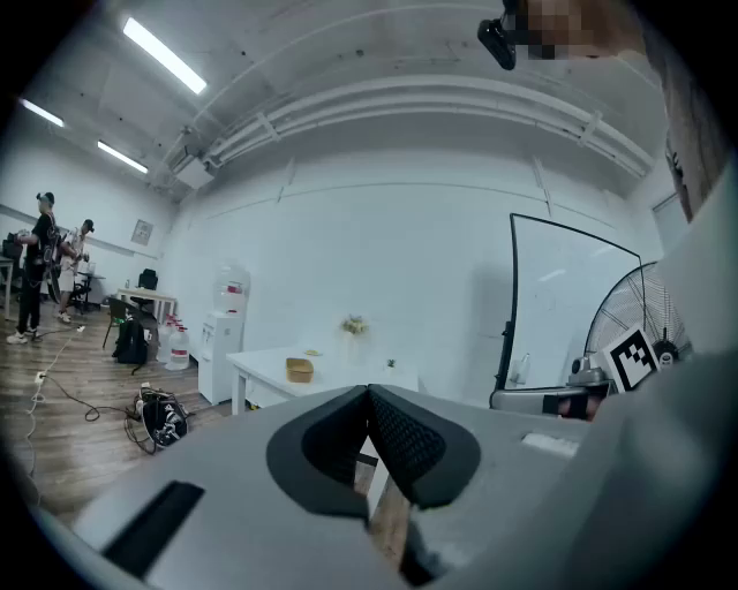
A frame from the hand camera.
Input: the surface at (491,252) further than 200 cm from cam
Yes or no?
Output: no
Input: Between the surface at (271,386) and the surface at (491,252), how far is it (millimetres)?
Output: 1462
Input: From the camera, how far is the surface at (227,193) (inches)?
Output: 81.8
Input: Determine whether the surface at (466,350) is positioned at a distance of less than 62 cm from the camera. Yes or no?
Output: no
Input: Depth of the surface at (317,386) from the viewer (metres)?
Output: 0.671
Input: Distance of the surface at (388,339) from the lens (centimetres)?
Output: 112.3
